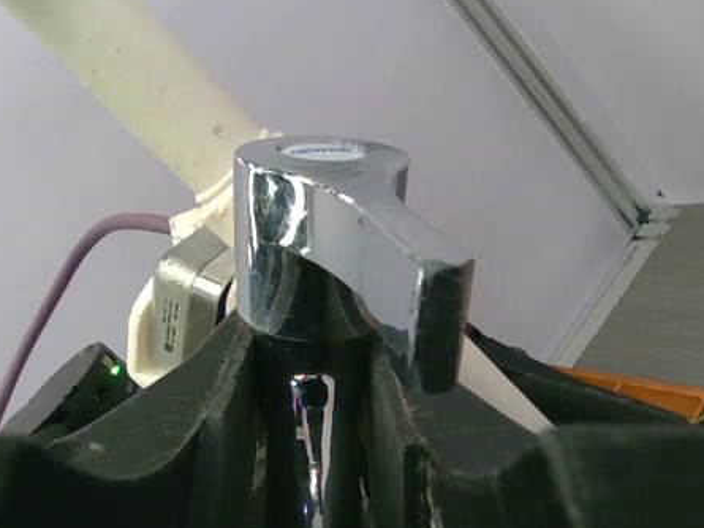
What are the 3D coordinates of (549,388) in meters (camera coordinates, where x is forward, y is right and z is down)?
(0.255, 0.072, 0.045)

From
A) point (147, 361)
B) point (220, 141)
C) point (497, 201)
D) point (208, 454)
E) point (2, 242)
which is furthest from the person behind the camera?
point (497, 201)

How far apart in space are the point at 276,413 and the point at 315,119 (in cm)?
64.2

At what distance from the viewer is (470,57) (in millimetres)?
820

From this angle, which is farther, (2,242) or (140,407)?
(2,242)

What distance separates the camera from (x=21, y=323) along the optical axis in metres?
0.609

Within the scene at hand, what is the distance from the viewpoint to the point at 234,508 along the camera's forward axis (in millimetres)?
101

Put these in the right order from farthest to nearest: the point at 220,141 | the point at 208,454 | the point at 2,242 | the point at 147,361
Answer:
the point at 2,242
the point at 147,361
the point at 220,141
the point at 208,454

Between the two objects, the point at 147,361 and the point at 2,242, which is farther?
the point at 2,242

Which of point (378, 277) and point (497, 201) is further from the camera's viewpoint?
point (497, 201)

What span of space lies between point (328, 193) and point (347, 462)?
1.81 inches

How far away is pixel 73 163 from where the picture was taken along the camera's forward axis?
2.049 ft

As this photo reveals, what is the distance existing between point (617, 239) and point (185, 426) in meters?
0.925

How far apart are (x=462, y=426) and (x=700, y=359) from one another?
0.663 m

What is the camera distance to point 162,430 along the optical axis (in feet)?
0.268

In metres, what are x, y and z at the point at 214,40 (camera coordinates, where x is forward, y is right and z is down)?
(0.681, -0.139, -0.227)

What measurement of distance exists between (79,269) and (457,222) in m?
0.425

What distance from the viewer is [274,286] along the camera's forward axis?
10.8 cm

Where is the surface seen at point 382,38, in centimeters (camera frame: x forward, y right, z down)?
(76.5, 3.4, -25.4)

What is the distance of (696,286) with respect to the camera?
73.3 centimetres

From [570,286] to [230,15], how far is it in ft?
1.755

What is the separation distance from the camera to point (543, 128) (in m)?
0.869

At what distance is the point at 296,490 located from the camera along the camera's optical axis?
0.113 meters
